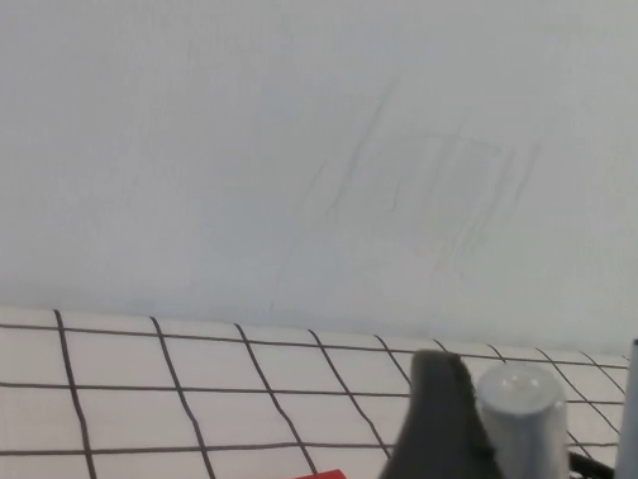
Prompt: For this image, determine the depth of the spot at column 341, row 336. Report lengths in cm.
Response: 45.4 centimeters.

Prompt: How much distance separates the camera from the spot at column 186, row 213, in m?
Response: 0.371 meters.

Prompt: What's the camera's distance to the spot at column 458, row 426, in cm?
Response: 8.8 centimeters.

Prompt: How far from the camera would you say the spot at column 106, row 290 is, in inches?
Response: 14.7 inches.

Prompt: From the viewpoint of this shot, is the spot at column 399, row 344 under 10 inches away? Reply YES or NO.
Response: NO.

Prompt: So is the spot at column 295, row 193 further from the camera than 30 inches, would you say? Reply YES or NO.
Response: NO.

